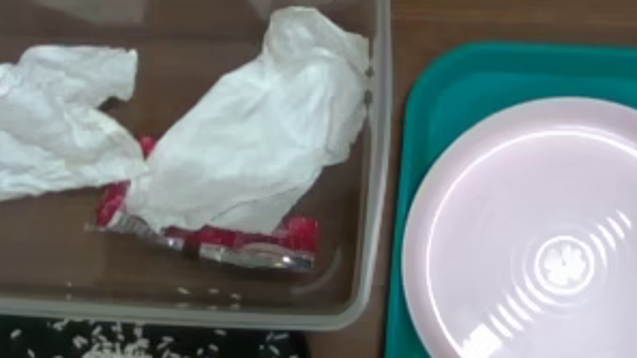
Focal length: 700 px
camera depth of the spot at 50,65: 44.0 centimeters
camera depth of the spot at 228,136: 41.4 centimeters
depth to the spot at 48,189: 42.2 centimeters
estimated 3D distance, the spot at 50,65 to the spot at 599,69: 33.1 centimeters
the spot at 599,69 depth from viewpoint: 41.3 centimeters
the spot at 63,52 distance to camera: 44.3 centimeters
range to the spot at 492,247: 39.8 centimeters
